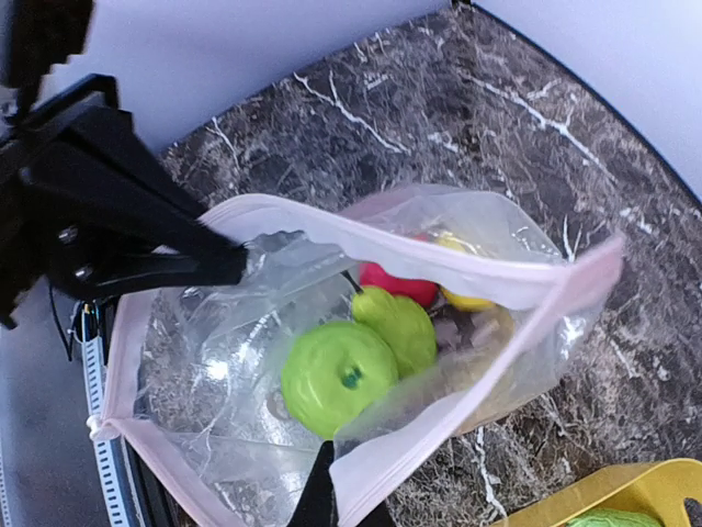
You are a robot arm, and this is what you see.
**Question:** What's the depth of the spot at (195, 22) in this frame? No need to be exact. Don't use digits.
**Answer:** Forty-eight centimetres

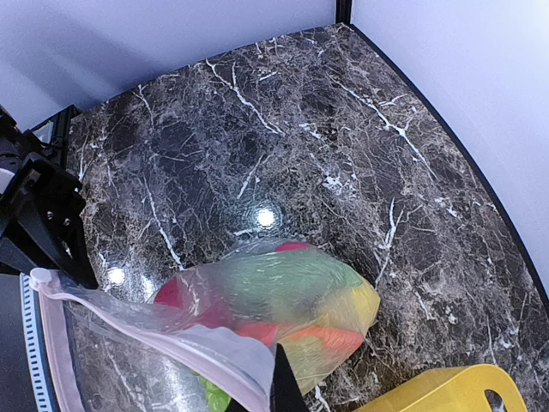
**Question:** What's the depth of the spot at (365, 391) in this frame? No need to be exact. Don't use digits.
**Answer:** Thirty centimetres

